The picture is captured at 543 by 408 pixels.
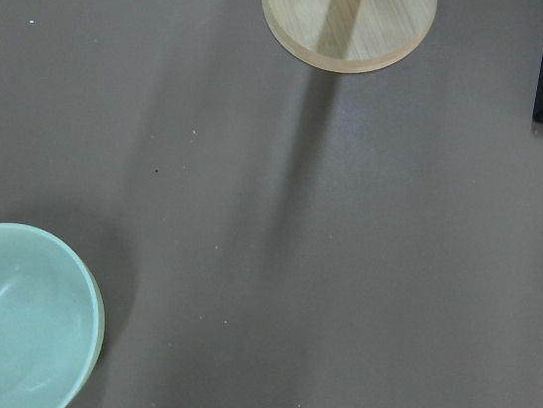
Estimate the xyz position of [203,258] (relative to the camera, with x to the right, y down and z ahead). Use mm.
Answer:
(-52, 42, 351)

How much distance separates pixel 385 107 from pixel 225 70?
0.138m

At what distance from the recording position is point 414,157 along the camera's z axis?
1.200ft

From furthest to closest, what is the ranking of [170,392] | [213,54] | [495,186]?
[213,54]
[495,186]
[170,392]

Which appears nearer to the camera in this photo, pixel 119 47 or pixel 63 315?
pixel 63 315

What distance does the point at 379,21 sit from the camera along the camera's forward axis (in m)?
0.388

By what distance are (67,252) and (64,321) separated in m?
0.068

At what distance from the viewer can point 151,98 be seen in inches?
15.14

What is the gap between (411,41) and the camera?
384 millimetres

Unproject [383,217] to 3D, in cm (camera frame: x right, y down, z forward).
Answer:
(8.7, 1.1, 35.4)

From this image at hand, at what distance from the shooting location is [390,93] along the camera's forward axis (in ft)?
1.246

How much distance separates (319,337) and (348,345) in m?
0.021

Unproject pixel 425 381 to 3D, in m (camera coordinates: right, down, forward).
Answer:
(0.110, 0.127, 0.325)

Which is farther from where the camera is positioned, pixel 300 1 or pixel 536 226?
pixel 300 1

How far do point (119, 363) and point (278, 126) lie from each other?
218 millimetres

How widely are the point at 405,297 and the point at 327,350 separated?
0.229 ft

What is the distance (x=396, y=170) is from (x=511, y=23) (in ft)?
0.567

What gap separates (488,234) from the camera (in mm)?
349

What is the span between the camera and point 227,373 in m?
0.330

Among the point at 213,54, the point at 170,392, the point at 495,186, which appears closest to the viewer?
the point at 170,392

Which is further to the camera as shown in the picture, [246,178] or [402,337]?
[246,178]

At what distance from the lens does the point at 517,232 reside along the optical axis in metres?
0.349

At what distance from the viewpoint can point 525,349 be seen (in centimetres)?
32.8
